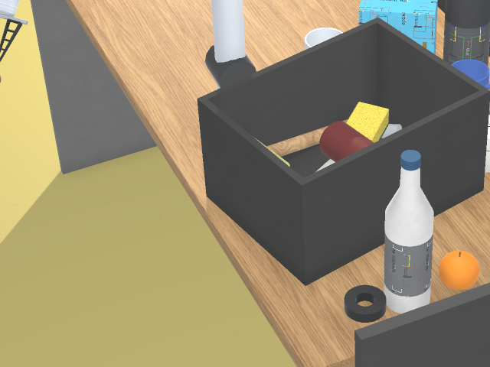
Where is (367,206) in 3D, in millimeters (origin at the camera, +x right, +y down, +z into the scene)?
(204, 38, 2305)

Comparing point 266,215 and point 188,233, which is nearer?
point 266,215

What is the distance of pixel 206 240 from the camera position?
358.5cm

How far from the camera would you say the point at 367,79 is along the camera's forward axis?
2590mm

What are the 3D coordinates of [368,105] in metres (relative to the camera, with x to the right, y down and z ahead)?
(0.225, -0.143, 2.520)

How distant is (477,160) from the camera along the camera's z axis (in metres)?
2.426

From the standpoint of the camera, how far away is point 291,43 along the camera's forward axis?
2881mm

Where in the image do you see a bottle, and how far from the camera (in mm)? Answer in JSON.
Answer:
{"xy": [408, 241], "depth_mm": 2152}

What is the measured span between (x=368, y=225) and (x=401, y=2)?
1.679 feet

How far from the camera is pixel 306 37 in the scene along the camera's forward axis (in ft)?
8.853

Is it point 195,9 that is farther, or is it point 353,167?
point 195,9

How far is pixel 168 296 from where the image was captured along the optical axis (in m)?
3.432

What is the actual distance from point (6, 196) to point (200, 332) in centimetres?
77.1

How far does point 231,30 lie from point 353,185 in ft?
1.414

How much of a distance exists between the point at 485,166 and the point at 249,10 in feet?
2.386

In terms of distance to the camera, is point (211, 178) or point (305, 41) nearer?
point (211, 178)

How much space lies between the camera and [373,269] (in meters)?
2.340

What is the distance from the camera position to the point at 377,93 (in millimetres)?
2626
